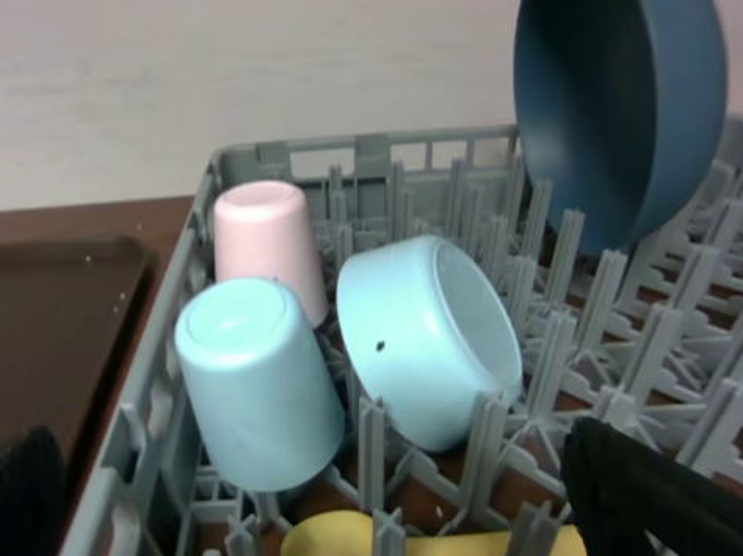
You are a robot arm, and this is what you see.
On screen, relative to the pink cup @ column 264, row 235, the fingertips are lower.
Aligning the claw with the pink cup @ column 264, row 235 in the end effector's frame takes 23 mm left and 27 mm down.
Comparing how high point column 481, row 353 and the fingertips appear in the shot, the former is higher.
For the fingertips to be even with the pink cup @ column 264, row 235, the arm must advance 204 mm.
